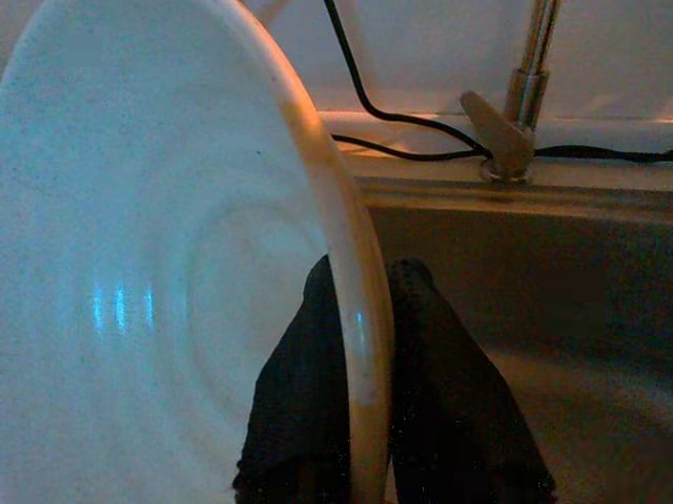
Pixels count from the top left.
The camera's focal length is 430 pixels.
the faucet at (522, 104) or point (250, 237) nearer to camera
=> Point (250, 237)
